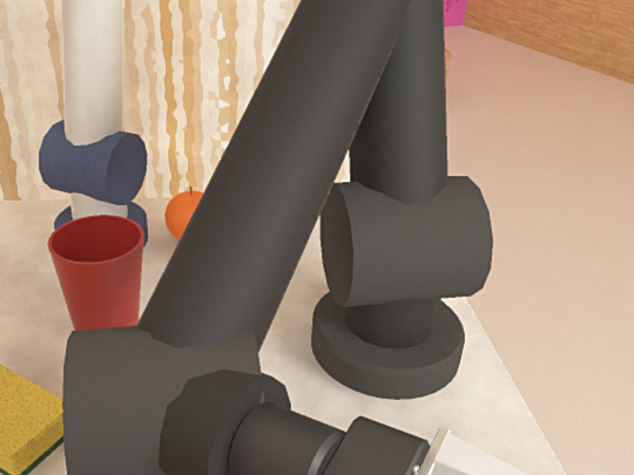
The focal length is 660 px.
greater camera distance (the surface at (466, 246), the surface at (102, 171))	surface at (102, 171)
measured depth of the cup at (99, 282) (m)	0.555
the surface at (249, 140) distance from viewpoint (m)	0.446
